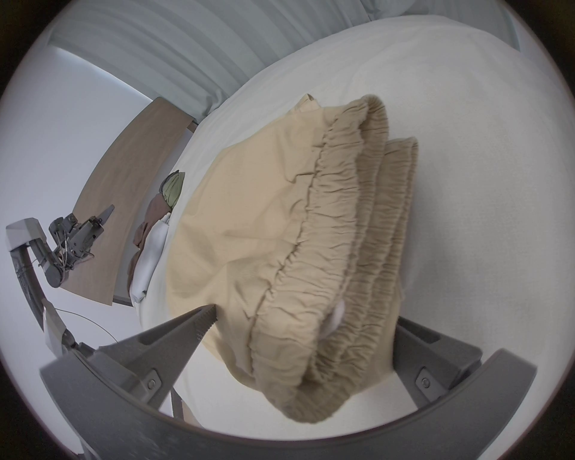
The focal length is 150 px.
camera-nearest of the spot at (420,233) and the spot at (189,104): spot at (420,233)
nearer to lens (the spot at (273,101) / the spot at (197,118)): spot at (273,101)
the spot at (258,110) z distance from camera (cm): 30.4
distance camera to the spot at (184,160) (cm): 69.2
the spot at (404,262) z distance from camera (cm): 7.3
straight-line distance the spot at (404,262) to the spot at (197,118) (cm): 156.7
